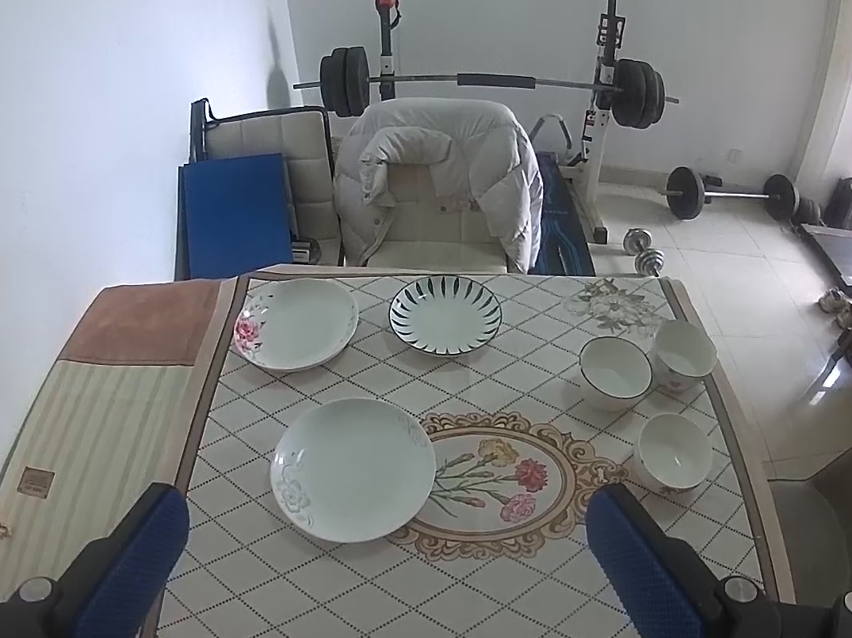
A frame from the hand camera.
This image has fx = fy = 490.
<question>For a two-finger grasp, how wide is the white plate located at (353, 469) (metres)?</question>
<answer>Approximately 0.212 m.</answer>
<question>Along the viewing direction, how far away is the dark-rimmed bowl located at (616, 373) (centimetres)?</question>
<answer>About 66.5 cm from the camera.</answer>
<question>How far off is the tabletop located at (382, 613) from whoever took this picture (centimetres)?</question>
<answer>Roughly 49.0 cm from the viewpoint.</answer>
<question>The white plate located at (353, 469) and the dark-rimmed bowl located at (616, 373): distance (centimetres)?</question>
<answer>That's roughly 40.5 cm.</answer>
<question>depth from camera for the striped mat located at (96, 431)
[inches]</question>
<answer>It's about 26.8 in away.</answer>
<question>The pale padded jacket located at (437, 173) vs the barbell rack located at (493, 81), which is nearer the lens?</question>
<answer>The pale padded jacket is the nearer one.</answer>
